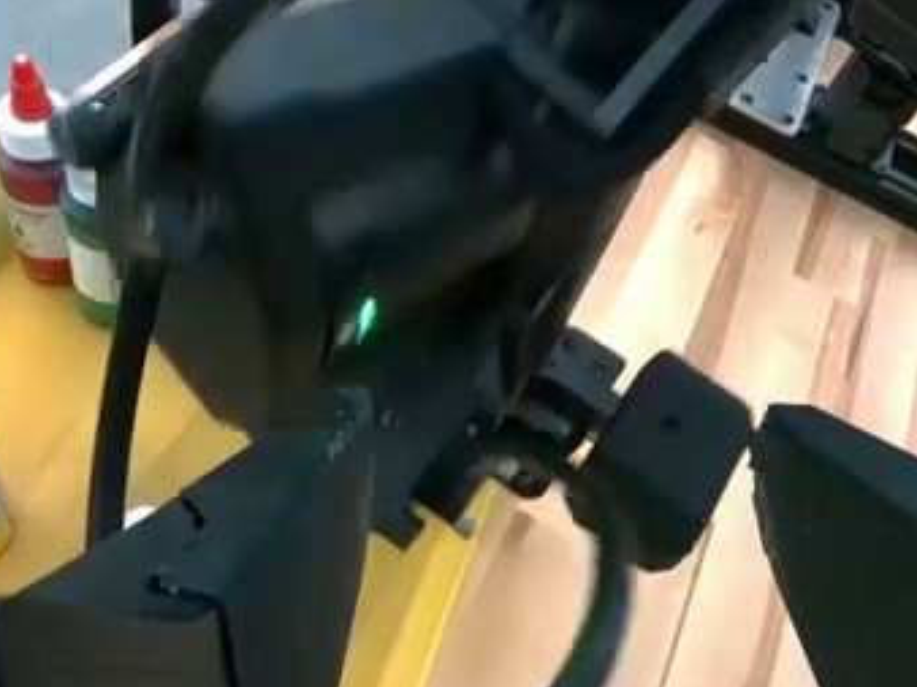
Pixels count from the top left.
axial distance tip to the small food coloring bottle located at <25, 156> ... 24 cm.
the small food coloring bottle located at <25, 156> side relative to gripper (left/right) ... Left.
